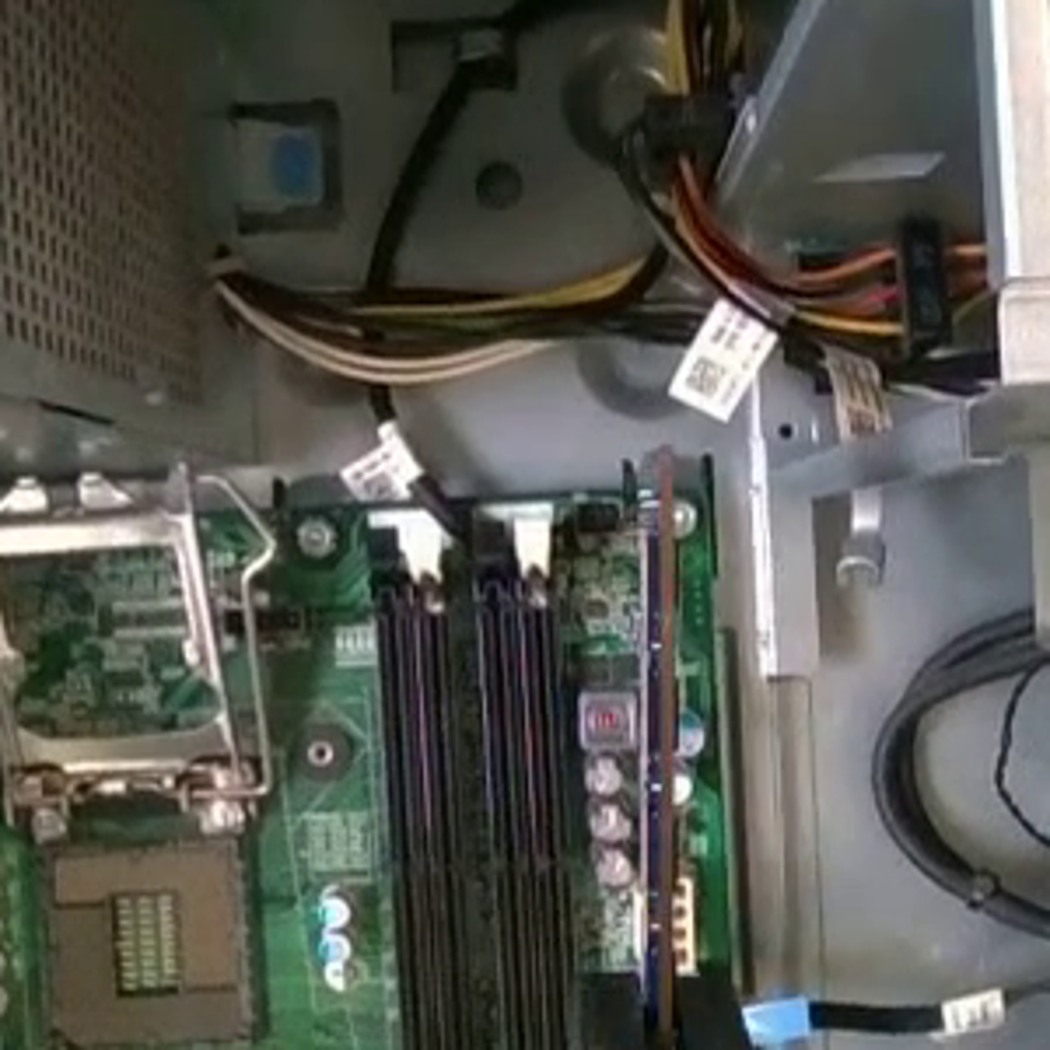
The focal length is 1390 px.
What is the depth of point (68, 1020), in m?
0.28
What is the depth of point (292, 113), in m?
0.29
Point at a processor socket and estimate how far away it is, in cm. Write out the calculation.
Pixel: (141, 943)
Edge pixels: (143, 847), (155, 1043)
Span in the image = sqrt((155 - 143)**2 + (1043 - 847)**2) = 196 px
Physical span ~ 4.0 cm
Distance from the camera = focal length * physical span / span in the image = 1390 * 4.0 / 196 = 28.4 cm
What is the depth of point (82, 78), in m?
0.19
